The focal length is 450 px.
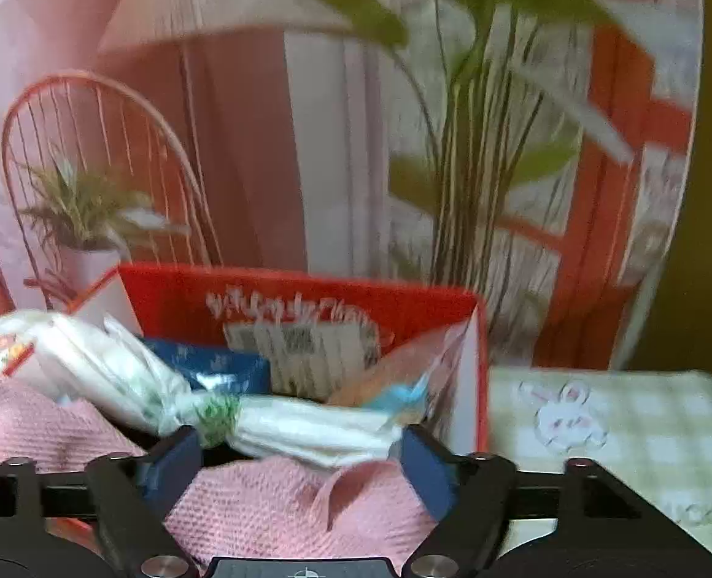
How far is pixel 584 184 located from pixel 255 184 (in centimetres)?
34.1

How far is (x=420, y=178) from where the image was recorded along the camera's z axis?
0.45m

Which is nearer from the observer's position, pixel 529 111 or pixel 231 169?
pixel 529 111

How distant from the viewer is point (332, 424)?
0.22m

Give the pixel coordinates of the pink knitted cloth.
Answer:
(297, 503)

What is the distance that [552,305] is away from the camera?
1.547 ft

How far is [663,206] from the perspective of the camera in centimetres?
35.2

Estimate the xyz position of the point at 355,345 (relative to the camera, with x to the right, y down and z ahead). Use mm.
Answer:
(-1, 42, 347)

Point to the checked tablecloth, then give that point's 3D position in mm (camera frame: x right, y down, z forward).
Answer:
(629, 437), at (251, 126, 344)

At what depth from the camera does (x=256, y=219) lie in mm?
508

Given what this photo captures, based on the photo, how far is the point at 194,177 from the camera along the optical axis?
478 mm

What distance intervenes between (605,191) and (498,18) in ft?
0.61

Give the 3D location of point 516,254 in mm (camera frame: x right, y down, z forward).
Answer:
(171, -38, 466)

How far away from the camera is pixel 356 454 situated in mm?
217

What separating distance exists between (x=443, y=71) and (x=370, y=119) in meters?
0.09

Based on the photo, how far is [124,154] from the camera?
47.7cm

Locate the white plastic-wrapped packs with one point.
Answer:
(119, 369)

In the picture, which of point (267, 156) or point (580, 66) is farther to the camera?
point (267, 156)

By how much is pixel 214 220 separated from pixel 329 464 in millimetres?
368

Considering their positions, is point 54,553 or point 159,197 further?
point 159,197
